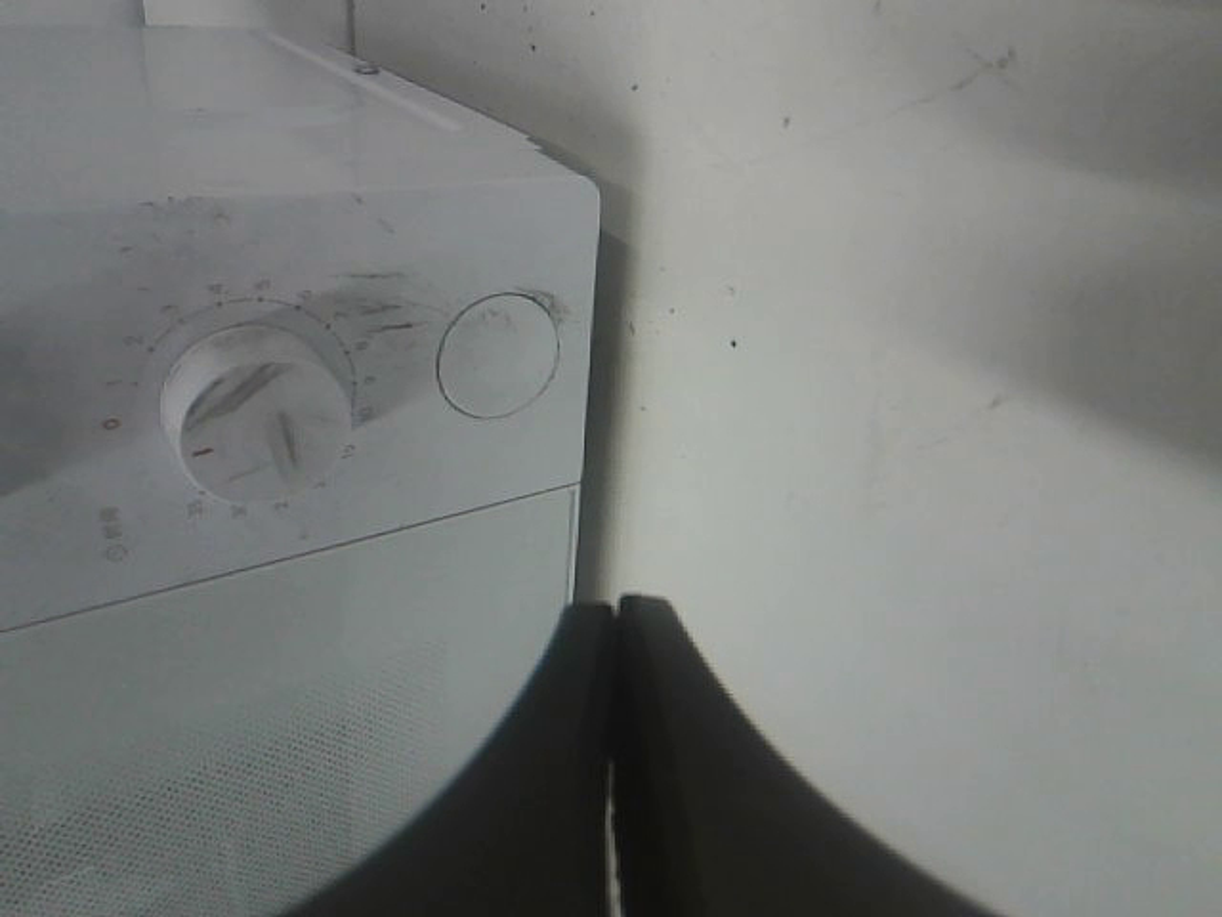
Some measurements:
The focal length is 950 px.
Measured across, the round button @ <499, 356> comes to 35 millimetres.
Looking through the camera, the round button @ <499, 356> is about 251 millimetres away.
